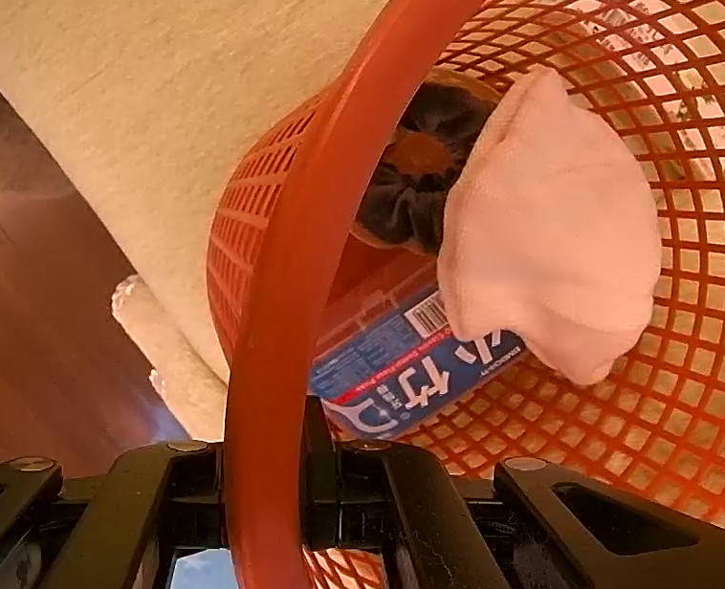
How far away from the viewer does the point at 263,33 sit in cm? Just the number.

29.4

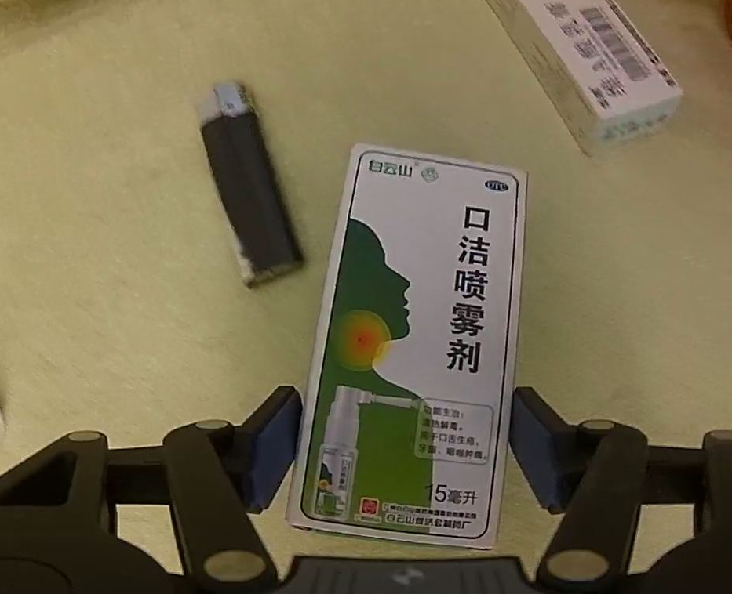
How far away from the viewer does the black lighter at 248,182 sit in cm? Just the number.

20.2

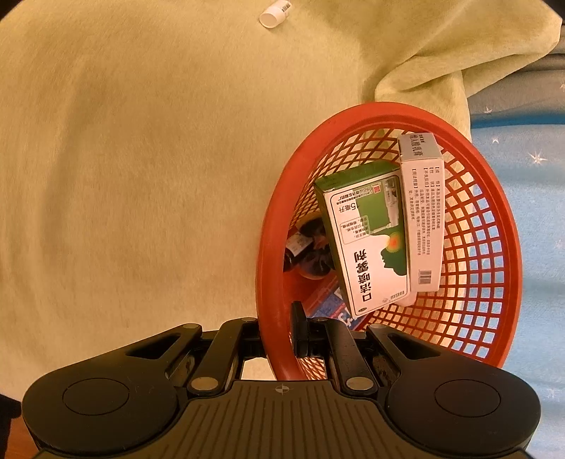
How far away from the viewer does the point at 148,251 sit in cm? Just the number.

20.1

